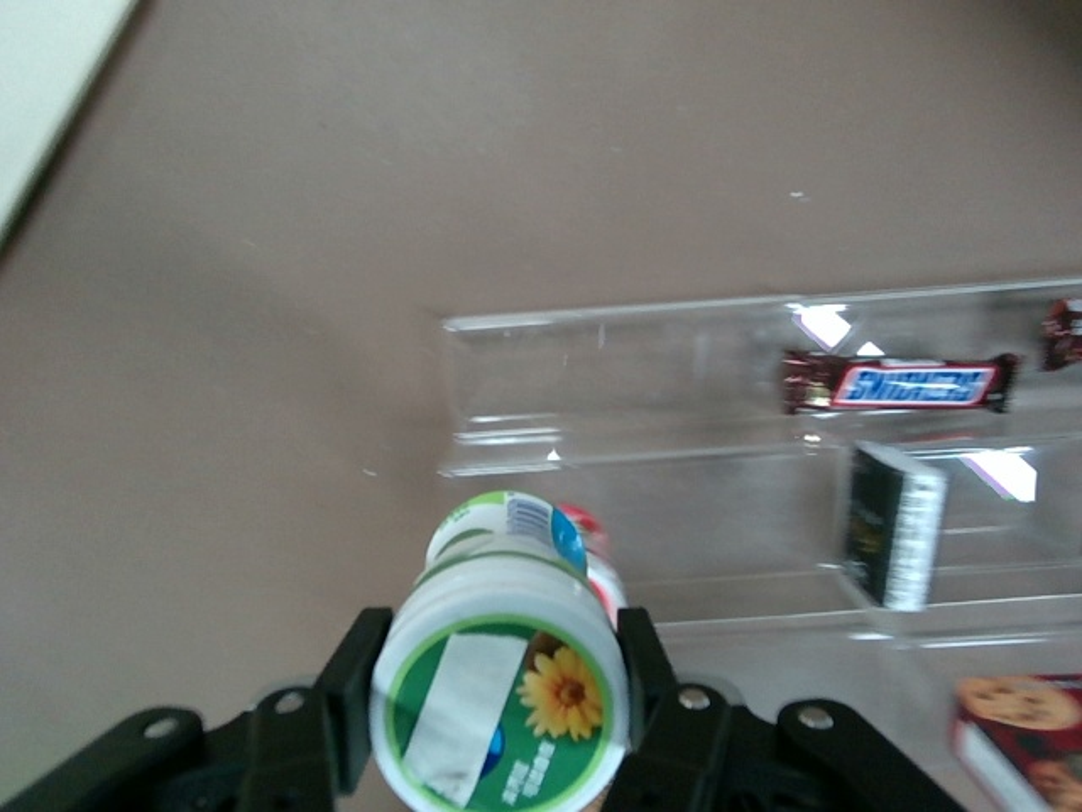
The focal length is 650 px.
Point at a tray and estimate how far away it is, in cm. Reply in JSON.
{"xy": [43, 87], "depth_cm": 41.5}
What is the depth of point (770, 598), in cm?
47.2
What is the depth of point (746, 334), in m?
0.441
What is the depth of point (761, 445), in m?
0.454
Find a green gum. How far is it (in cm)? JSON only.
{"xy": [499, 684], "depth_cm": 12.7}
